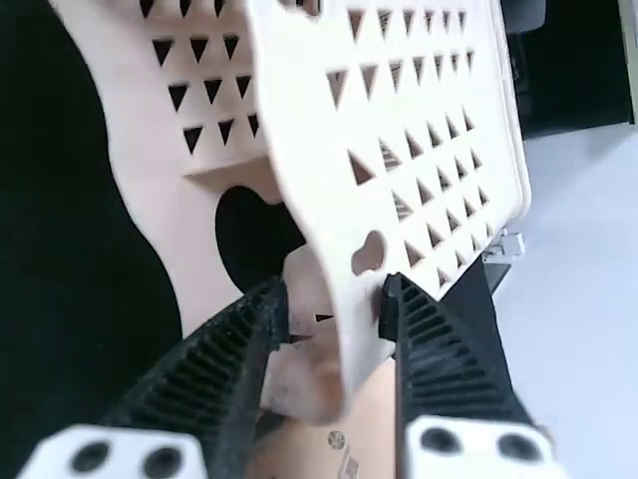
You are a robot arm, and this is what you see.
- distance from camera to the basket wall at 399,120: 18 cm
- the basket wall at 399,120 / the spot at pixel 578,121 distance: 145 cm
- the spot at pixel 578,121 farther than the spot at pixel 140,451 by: 130 cm
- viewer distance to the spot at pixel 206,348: 10 cm
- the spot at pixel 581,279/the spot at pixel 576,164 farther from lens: The spot at pixel 576,164
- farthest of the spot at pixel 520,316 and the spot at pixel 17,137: The spot at pixel 520,316
